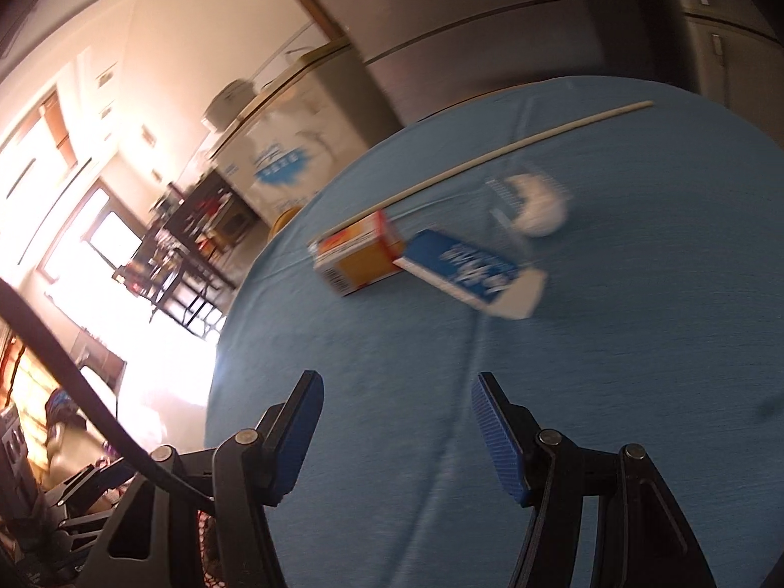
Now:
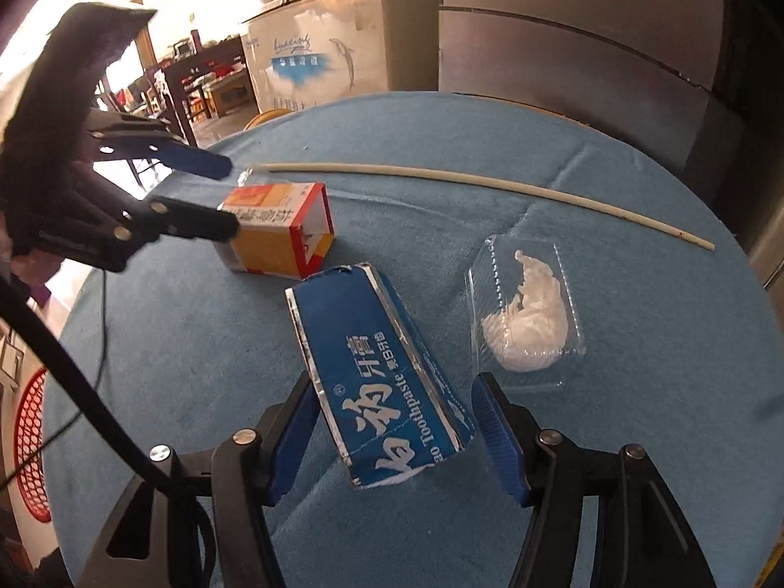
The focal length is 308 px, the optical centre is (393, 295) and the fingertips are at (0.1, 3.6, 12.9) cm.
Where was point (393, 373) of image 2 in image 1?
[474, 254]
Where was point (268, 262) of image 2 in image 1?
[371, 271]
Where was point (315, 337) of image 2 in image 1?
[430, 264]
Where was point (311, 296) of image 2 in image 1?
[415, 251]
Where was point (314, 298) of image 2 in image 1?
[418, 251]
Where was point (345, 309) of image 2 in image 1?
[437, 246]
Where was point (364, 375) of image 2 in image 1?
[459, 263]
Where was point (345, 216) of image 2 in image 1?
[402, 229]
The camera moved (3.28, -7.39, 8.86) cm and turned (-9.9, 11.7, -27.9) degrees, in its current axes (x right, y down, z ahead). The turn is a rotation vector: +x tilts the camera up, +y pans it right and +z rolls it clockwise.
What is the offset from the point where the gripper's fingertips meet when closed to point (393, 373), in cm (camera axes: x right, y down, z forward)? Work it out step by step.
Same point in image 1: (474, 254)
Lens distortion: small
Corrected for the turn = (474, 254) rotated by (9.9, -11.7, 27.9) degrees = (435, 231)
Disparity in y = 231 - 373 = -142 px
Pixels from centre = 231 - 295 = -64 px
Depth = (focal length * move down - pixels from centre * move ahead) / disparity = (308 * (-7.39) - (-64) * 8.86) / (-142) = (-2276.12 - (-567.04)) / (-142) = -1709.08 / (-142) = 12.0 cm
Right of the camera = (x - centre x) * depth / focal length = (393 - 393) * 12.0 / 308 = 0.0 cm
Down from the camera = (y - centre y) * depth / focal length = (373 - 295) * 12.0 / 308 = 3.0 cm
Offset = (right, down, depth) - fingertips = (0.0, 3.0, 12.0) - (0.1, 3.6, 12.9) = (-0.1, -0.6, -0.9) cm
Between the fingers? yes
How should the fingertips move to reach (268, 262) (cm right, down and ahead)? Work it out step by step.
Same point in image 1: (371, 271)
Lens distortion: small
Corrected for the turn = (371, 271) rotated by (9.9, -11.7, 27.9) degrees = (335, 193)
Disparity in y = 193 - 262 = -69 px
Pixels from centre = 193 - 295 = -102 px
Depth = (focal length * move down - pixels from centre * move ahead) / disparity = (308 * (-7.39) - (-102) * 8.86) / (-69) = (-2276.12 - (-903.72)) / (-69) = -1372.4 / (-69) = 19.9 cm
Right of the camera: about -8.7 cm
Down from the camera: about -2.3 cm
Offset = (right, down, depth) - fingertips = (-8.7, -2.3, 19.9) - (0.1, 3.6, 12.9) = (-8.8, -5.9, 7.0) cm
Between the fingers? no
